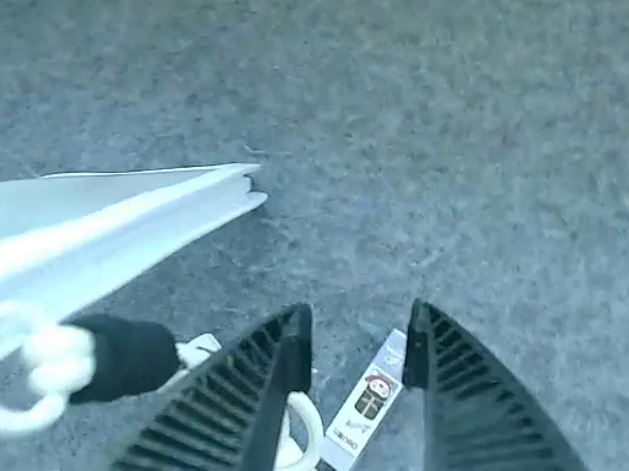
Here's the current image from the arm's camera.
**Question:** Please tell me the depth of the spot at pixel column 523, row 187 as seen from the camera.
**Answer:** 25.0 centimeters

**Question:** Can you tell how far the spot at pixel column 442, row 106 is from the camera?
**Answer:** 27.1 centimeters

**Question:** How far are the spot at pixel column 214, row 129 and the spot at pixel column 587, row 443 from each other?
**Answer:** 23.0 centimeters

